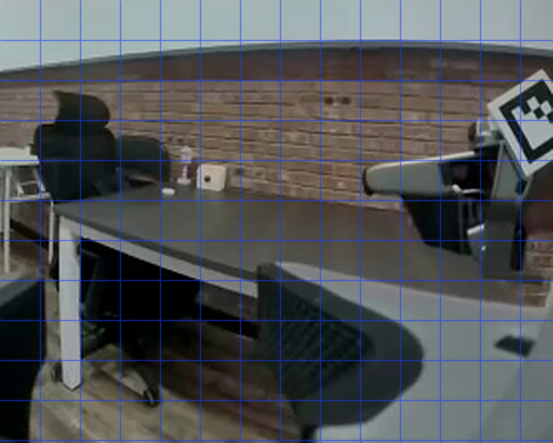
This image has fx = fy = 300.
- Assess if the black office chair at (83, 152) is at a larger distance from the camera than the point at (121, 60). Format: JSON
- {"estimate": false}
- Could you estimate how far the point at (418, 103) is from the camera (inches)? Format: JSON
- {"estimate_in": 49.5}
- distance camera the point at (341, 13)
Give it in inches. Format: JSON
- {"estimate_in": 42.5}
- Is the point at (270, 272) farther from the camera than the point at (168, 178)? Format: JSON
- {"estimate": false}
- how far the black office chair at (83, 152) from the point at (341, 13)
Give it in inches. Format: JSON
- {"estimate_in": 48.8}
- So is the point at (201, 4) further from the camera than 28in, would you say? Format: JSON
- {"estimate": true}
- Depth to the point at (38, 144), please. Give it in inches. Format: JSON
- {"estimate_in": 30.0}
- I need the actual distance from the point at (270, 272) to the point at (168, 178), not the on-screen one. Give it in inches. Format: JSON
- {"estimate_in": 60.6}
